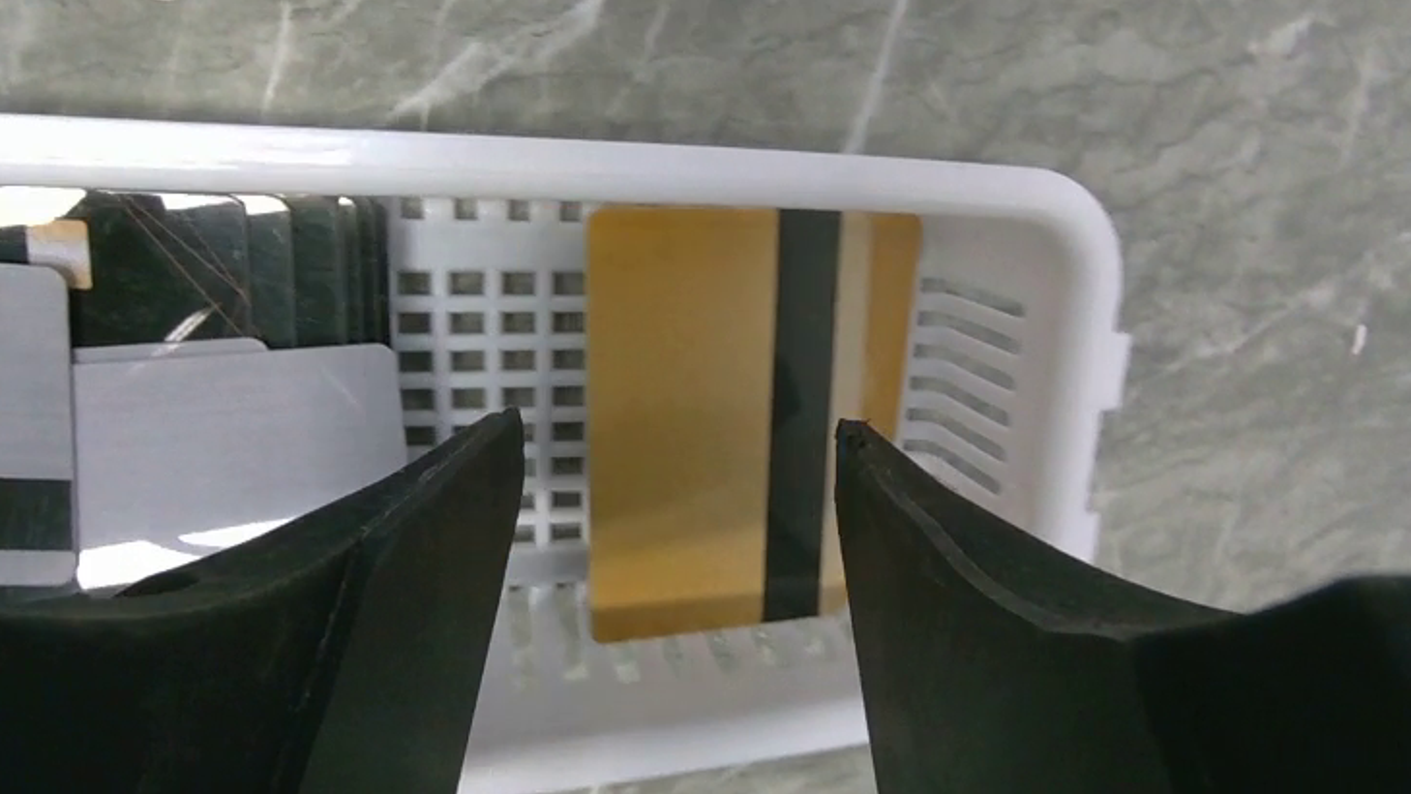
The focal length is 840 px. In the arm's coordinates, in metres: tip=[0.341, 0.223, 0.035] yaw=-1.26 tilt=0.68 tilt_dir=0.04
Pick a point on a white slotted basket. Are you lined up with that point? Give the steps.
White slotted basket: pixel (1042, 351)
Where the gripper would land if it went straight down: (669, 426)
Error right in the picture ≈ 0.069 m
Error up in the picture ≈ 0.012 m
Picture right, in the arm's axes = (cos(yaw), sin(yaw)) = (cos(-1.26), sin(-1.26)) = (0.306, -0.952)
Picture up, in the arm's axes = (-sin(yaw), cos(yaw)) = (0.952, 0.306)
Move = error right × picture right + error up × picture up = 0.069 × (0.306, -0.952) + 0.012 × (0.952, 0.306) = (0.033, -0.062) m
Target = tip + move = (0.341, 0.223) + (0.033, -0.062) = (0.374, 0.161) m
Length of the move = √(0.033² + (-0.062)²) = 0.070 m
Lined up (within 0.02 m)? 0.070 ≥ 0.02, so no
